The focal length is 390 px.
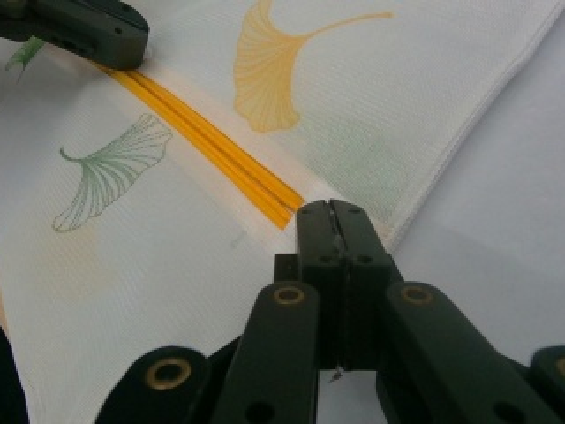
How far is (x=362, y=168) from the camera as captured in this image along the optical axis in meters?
0.114

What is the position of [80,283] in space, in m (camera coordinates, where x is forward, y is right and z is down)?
(0.137, -0.071, 0.025)

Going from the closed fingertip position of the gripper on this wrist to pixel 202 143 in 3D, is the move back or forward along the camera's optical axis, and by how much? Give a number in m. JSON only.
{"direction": "forward", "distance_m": 0.030}

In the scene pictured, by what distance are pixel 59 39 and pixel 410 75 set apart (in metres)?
0.138

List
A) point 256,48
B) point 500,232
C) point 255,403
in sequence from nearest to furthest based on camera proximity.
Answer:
point 255,403 → point 500,232 → point 256,48

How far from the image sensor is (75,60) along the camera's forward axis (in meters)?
0.194

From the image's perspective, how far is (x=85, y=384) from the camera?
11.2 centimetres

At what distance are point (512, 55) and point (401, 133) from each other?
0.127 ft

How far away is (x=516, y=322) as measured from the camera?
0.087 m

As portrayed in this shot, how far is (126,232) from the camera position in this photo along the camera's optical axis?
0.141 metres

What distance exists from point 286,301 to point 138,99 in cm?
13.3

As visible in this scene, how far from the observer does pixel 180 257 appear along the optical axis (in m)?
0.116

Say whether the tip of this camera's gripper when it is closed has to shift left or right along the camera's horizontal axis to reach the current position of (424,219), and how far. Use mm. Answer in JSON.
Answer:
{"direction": "right", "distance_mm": 25}

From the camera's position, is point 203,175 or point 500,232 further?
point 203,175

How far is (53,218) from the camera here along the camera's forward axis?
0.509 feet

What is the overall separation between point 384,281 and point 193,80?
123mm

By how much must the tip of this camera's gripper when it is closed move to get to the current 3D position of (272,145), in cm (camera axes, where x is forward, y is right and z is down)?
(1.8, -1.6, -2.9)

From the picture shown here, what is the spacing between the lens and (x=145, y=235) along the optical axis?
13.5 cm

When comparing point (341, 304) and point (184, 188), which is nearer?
point (341, 304)

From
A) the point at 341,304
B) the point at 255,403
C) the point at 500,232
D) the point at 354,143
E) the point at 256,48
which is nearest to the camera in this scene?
the point at 255,403

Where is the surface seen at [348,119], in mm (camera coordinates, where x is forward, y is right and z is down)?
(122, 21, -30)

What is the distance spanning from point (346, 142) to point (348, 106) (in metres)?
0.013

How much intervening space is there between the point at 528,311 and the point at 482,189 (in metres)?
0.032

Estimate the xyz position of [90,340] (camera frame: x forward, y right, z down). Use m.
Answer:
(0.119, -0.058, 0.039)

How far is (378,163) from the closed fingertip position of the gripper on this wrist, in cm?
2.6

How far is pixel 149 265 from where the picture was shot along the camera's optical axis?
0.404 feet

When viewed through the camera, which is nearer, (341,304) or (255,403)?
(255,403)
